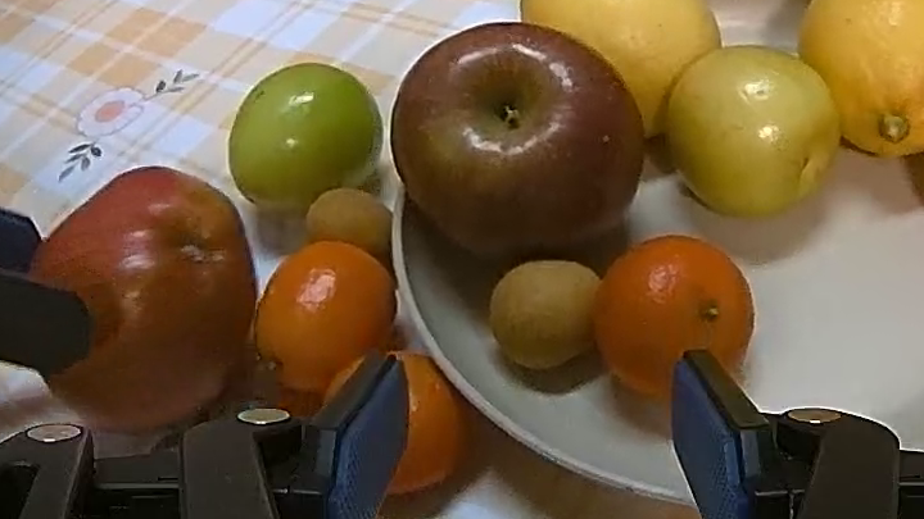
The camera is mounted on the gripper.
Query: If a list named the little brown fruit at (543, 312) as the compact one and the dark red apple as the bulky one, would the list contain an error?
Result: No.
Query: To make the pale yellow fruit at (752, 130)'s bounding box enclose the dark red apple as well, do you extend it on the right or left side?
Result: Left.
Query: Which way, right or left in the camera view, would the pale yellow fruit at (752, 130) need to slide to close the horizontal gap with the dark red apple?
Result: Left.
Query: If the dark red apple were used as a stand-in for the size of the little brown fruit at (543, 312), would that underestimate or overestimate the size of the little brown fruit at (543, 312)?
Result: Overestimate.
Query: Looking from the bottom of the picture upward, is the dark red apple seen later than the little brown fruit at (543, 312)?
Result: Yes.
